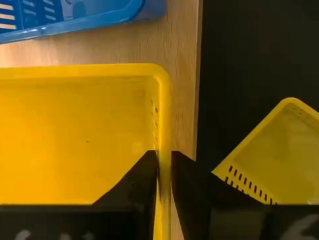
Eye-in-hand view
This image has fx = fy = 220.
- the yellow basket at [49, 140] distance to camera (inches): 6
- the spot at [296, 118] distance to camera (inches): 10
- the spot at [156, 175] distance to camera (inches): 3
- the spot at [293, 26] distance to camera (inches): 9
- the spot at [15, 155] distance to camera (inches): 6
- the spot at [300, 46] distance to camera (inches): 9
